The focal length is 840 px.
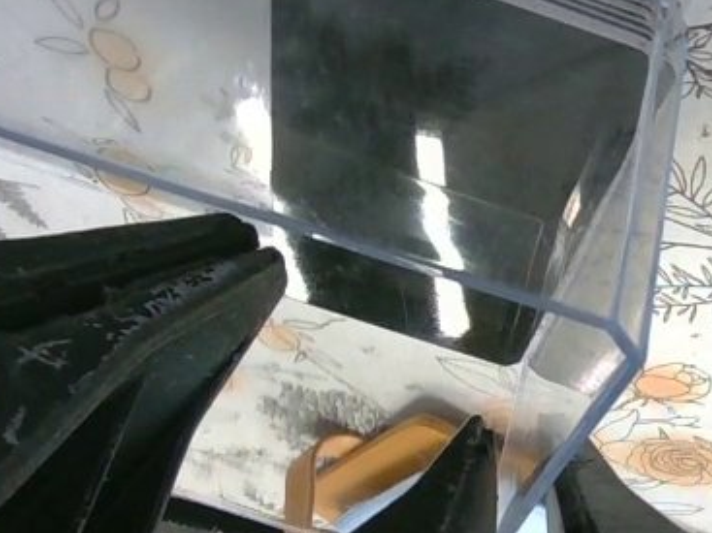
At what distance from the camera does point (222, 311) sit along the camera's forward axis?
11.9cm

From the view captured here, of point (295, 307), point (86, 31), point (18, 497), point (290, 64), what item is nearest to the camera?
point (18, 497)

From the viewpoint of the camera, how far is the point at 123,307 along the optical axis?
105mm

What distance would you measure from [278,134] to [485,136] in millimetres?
40

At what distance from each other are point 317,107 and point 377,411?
0.406 ft

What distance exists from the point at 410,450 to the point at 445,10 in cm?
15.0

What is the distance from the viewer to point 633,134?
0.428 feet

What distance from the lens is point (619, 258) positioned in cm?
9.6

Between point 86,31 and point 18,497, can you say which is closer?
point 18,497

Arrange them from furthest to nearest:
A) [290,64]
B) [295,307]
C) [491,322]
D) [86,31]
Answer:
1. [295,307]
2. [491,322]
3. [86,31]
4. [290,64]

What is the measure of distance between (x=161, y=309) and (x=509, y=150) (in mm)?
64

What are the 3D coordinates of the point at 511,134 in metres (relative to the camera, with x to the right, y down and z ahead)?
(0.026, -0.022, 0.139)

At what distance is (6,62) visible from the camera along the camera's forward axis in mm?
184

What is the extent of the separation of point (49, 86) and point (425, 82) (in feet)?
0.281

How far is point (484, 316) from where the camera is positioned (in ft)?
0.637

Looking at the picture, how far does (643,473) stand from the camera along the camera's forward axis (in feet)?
0.749

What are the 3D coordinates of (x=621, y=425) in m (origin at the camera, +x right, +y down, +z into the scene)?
(0.070, 0.042, 0.213)

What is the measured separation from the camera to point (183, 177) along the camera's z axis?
193mm

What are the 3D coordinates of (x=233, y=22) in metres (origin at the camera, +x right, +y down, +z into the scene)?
(-0.020, -0.042, 0.154)

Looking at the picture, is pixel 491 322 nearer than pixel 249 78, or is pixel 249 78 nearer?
pixel 249 78

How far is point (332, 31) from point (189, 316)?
55 millimetres

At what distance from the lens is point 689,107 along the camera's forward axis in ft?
0.432

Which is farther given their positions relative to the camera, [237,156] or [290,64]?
[237,156]
